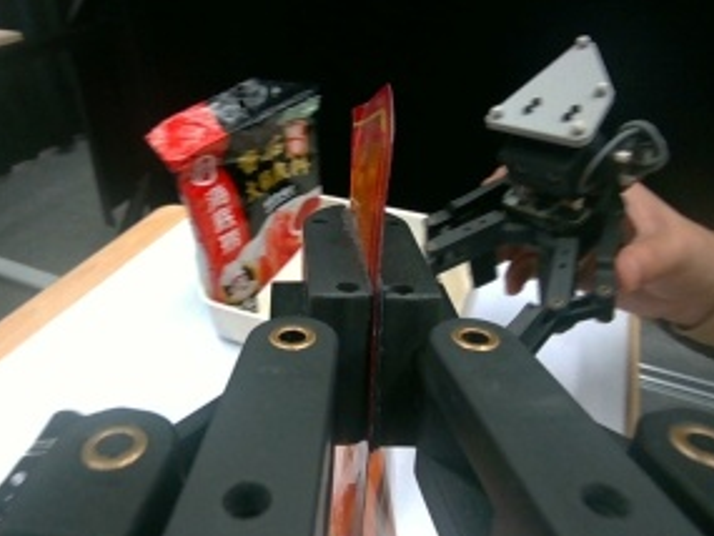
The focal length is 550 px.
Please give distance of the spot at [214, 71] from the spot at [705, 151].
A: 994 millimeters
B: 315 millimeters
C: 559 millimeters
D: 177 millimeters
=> A
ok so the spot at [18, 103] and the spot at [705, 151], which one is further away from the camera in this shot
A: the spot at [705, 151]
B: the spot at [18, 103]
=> B
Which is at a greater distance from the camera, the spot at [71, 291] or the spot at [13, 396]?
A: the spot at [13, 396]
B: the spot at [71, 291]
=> B
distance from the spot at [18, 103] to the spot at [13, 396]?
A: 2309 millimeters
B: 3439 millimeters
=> A
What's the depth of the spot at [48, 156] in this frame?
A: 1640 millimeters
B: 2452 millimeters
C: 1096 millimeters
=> B
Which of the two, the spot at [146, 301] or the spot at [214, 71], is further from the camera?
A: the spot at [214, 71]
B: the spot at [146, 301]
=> A
